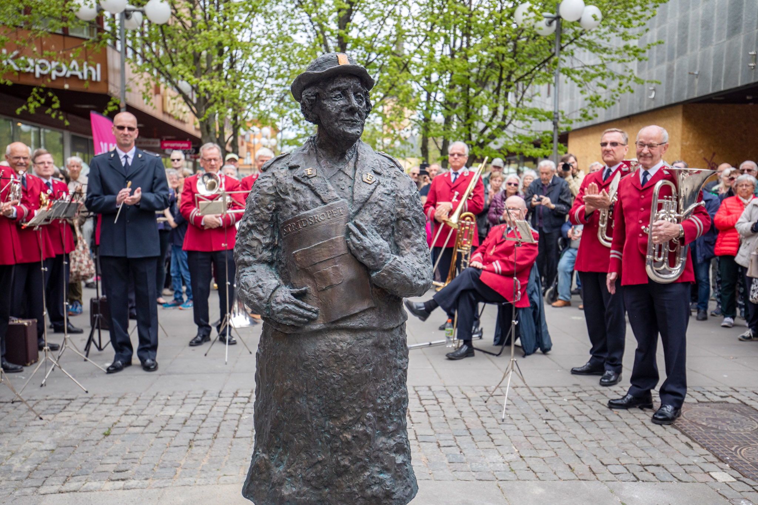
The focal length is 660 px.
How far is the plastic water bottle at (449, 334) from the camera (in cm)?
816.0
